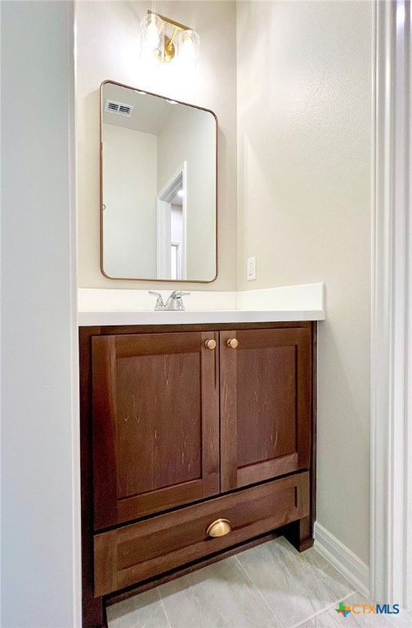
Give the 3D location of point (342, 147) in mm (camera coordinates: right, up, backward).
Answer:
(469, 574, -1044)

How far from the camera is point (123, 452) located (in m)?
0.82

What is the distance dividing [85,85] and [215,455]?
160 centimetres

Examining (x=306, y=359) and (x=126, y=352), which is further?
(x=306, y=359)

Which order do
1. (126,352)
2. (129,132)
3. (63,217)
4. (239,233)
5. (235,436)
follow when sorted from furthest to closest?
(239,233) > (129,132) > (235,436) > (126,352) > (63,217)

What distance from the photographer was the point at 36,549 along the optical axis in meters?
0.46

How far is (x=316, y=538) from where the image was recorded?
113cm

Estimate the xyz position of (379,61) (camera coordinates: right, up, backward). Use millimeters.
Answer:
(509, 740, -888)

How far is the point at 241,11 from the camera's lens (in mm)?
1627

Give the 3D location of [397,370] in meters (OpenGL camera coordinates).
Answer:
(0.57, -0.17, -0.89)

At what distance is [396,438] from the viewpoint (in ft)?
2.93

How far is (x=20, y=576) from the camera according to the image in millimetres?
449

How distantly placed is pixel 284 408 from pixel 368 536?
452 mm

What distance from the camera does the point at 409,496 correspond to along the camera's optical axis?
0.91m

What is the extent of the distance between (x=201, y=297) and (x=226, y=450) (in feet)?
2.71

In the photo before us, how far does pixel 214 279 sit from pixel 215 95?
984 mm

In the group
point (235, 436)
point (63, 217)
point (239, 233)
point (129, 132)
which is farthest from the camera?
point (239, 233)

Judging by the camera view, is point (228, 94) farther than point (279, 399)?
Yes

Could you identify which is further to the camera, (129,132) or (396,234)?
(129,132)

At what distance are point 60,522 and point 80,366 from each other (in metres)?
0.37

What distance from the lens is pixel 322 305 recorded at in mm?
1128

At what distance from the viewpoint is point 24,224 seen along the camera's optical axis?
1.50 ft

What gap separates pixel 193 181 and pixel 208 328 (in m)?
0.97
